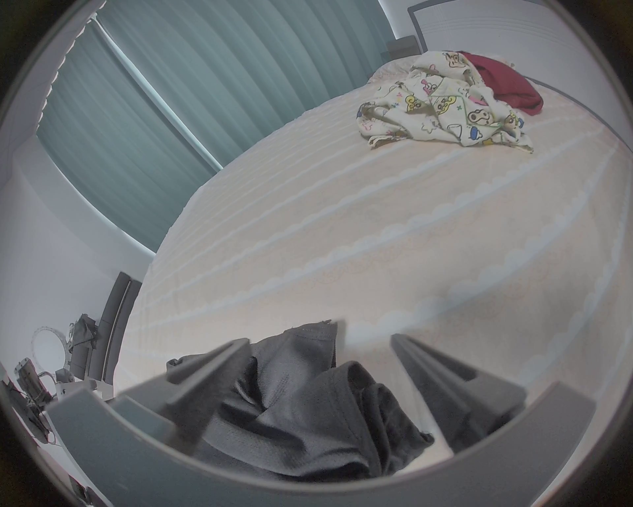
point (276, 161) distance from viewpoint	466 mm
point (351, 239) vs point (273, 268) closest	point (351, 239)
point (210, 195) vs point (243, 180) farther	point (210, 195)
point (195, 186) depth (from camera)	1335 mm
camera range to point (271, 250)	230 mm
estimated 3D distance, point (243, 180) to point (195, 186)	1259 mm
